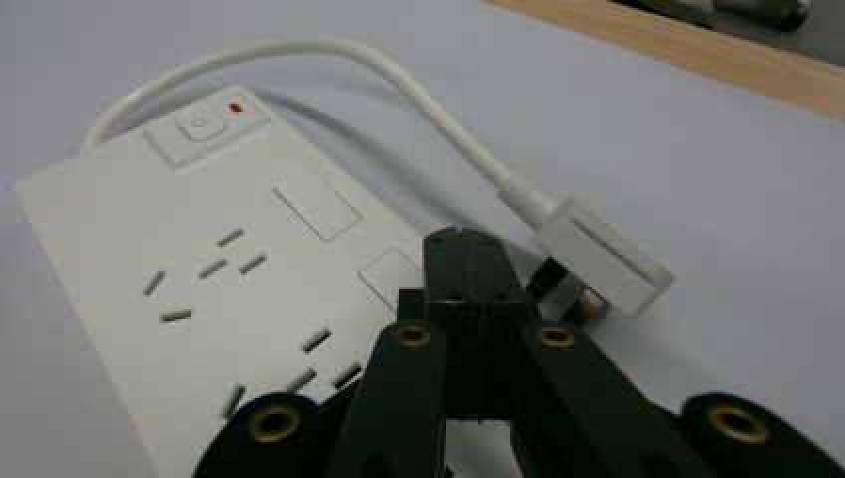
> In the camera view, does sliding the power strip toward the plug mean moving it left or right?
Right.
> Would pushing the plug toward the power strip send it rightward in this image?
No.
